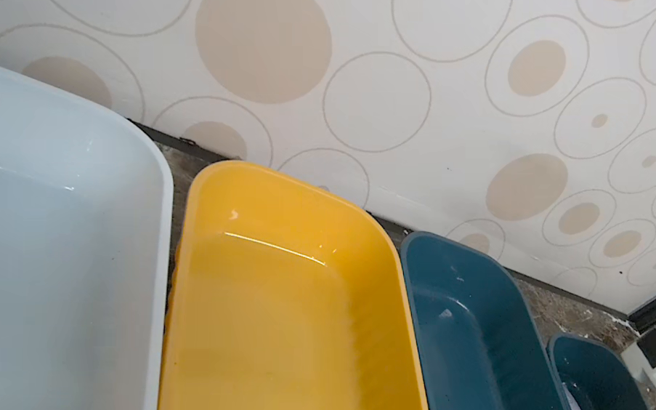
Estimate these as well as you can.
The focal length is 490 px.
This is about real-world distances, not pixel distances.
From the spot at pixel (x=383, y=302), how far is the spot at pixel (x=325, y=224)? Use a full sentence.
Going straight from the spot at pixel (x=383, y=302) to the spot at pixel (x=325, y=224) covers 7.7 cm.
Work out how far the spot at pixel (x=551, y=284) is from the camera's viewpoint. Use a full sentence.
The spot at pixel (x=551, y=284) sits 70.3 cm from the camera.
Depth of the spot at pixel (x=43, y=349) from the viewer? Use a full sentence.
The spot at pixel (x=43, y=349) has a depth from the camera of 29.7 cm.
If I'm looking through this camera, how far away is the spot at pixel (x=254, y=57)? Use a full sentence.
From the viewpoint of this photo, the spot at pixel (x=254, y=57) is 43.9 cm away.
how far away is the spot at pixel (x=482, y=1) from the spot at pixel (x=551, y=284)
Use a full sentence.
The Euclidean distance from the spot at pixel (x=551, y=284) to the spot at pixel (x=482, y=1) measures 45.8 cm.
what depth is the spot at pixel (x=383, y=302) at
Use a full sentence.
The distance between the lens and the spot at pixel (x=383, y=302) is 38.2 cm.
I need to know if the spot at pixel (x=325, y=224) is closer than 26 cm to the camera. True or false?
false
